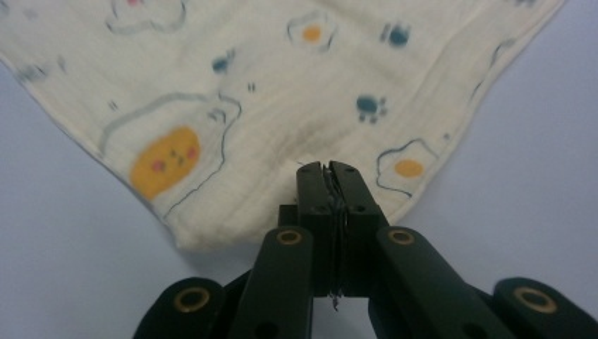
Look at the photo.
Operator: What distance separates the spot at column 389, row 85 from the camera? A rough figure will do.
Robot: 16 cm
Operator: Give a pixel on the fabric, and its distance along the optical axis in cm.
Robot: column 282, row 85, 16 cm
